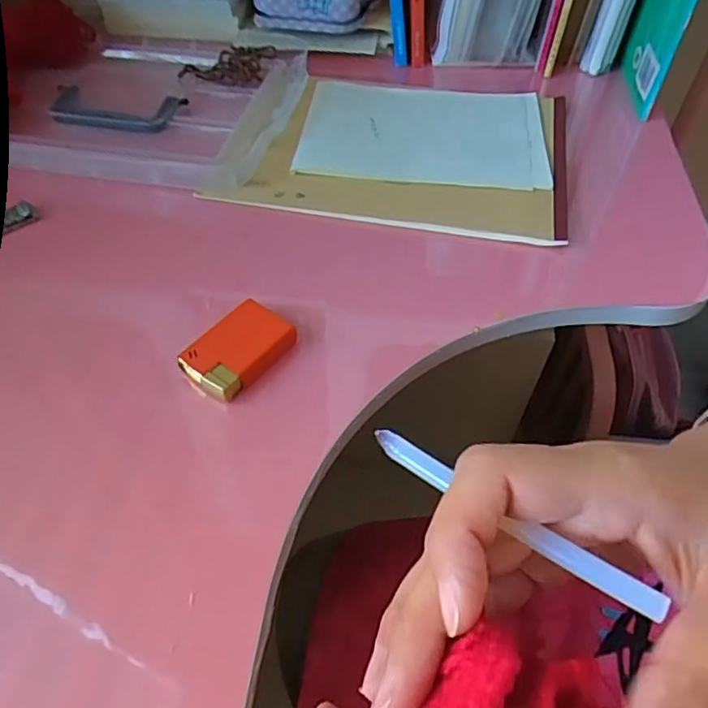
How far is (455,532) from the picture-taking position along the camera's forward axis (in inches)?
5.88

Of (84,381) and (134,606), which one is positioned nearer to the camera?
(84,381)

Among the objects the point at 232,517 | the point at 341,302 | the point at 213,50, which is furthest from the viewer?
the point at 232,517

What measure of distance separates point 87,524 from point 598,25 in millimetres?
1146

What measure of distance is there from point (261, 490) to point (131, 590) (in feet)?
1.086

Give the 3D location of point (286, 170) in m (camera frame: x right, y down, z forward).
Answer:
(-0.051, -0.137, 0.431)

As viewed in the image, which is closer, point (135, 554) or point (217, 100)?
point (217, 100)

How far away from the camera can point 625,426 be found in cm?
84.8

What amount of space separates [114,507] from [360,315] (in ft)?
2.266

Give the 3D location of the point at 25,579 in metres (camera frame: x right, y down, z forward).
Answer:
(-0.622, 0.426, 1.094)

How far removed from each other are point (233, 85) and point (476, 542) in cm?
47.1

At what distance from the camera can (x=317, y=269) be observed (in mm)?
735

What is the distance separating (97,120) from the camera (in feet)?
1.550

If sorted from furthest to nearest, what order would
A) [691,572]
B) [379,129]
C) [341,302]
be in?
1. [341,302]
2. [379,129]
3. [691,572]

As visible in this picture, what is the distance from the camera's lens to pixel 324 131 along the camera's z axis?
462mm

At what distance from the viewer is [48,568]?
1110mm

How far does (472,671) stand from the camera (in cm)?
14.0

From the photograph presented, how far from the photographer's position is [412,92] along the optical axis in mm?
494

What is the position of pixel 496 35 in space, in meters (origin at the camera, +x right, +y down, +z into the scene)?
(0.135, -0.303, 0.549)

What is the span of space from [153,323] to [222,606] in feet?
2.386

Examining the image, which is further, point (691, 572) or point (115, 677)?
point (115, 677)

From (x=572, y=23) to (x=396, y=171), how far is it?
204 millimetres

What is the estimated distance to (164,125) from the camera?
1.518 feet
